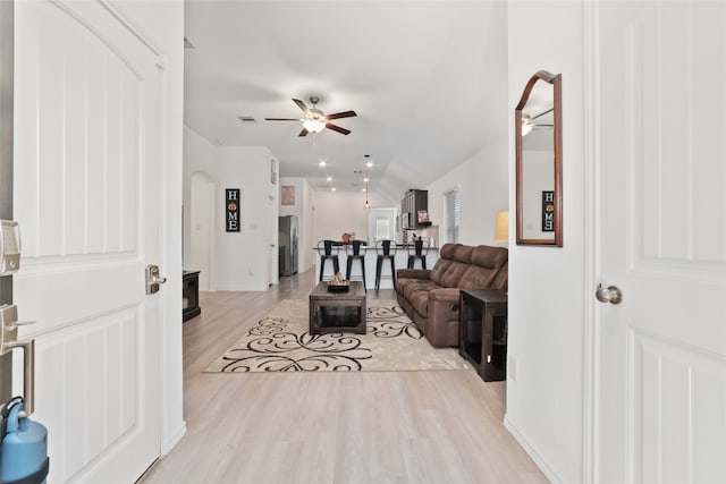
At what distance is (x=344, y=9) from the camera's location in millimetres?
2773

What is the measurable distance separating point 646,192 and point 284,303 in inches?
202

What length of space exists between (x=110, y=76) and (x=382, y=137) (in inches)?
206

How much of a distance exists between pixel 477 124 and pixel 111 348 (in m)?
4.35

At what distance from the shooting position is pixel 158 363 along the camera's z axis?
1623 mm

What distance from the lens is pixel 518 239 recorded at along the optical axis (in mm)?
1895

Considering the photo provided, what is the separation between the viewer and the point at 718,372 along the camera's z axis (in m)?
0.85

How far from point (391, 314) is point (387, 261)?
248cm

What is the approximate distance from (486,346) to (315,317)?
1.93 meters

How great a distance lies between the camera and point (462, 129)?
184 inches

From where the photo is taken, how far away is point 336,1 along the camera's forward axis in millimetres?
2688

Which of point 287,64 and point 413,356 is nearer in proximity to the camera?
point 413,356

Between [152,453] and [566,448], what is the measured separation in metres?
1.90

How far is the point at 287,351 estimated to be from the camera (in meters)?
3.18

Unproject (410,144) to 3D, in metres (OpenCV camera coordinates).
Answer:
(0.90, -1.86, 6.32)

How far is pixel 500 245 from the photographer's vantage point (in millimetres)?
4410

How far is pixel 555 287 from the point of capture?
5.06ft

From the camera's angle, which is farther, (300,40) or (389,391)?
(300,40)

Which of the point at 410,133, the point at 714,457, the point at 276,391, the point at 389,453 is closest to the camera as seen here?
the point at 714,457

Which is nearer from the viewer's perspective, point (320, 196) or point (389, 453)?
point (389, 453)

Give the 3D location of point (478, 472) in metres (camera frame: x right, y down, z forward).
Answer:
(0.55, 1.10, 1.58)

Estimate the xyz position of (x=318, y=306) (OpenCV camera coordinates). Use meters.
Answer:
(-0.53, 0.76, 3.89)

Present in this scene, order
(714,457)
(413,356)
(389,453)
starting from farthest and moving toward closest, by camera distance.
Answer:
(413,356)
(389,453)
(714,457)
